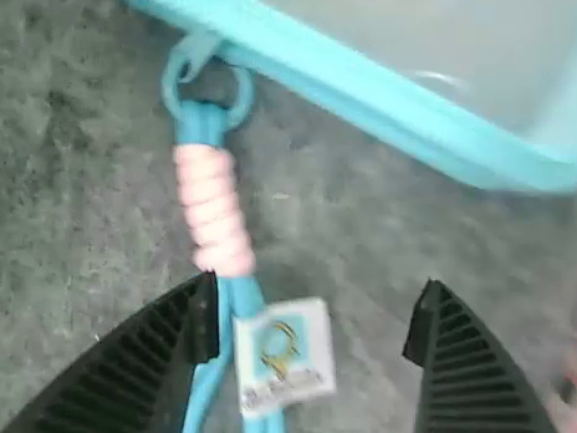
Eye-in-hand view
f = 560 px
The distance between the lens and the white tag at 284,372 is 166 mm.
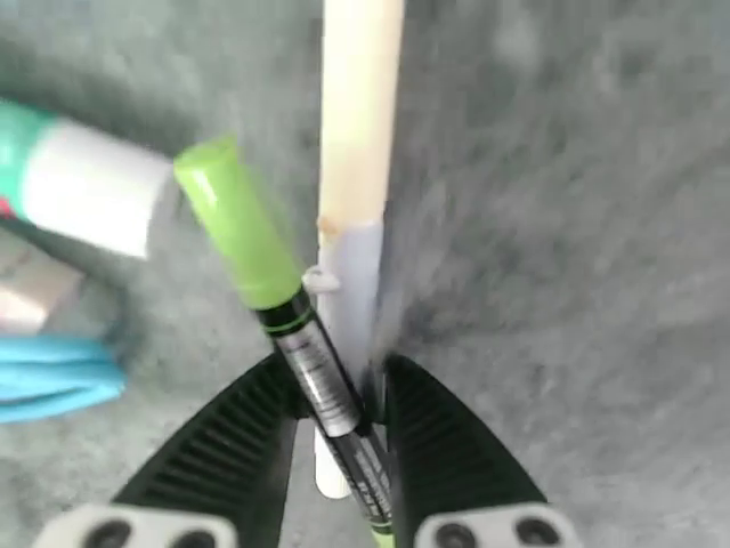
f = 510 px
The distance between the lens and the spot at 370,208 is 91 mm.
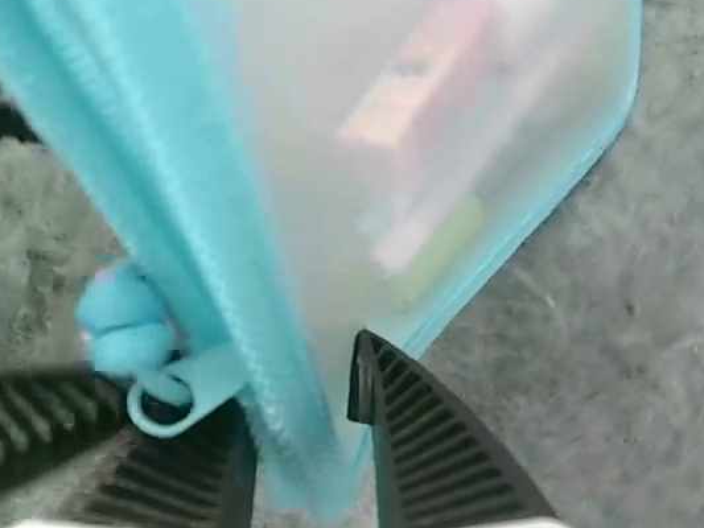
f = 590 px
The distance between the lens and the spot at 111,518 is 76 mm.
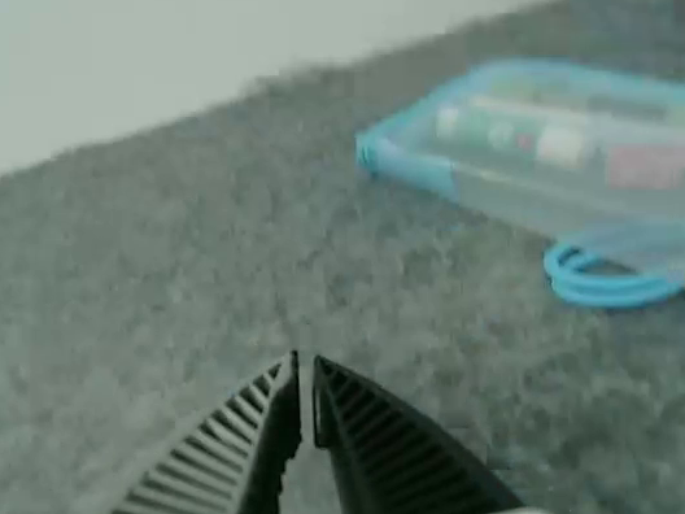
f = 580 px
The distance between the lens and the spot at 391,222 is 316 mm.
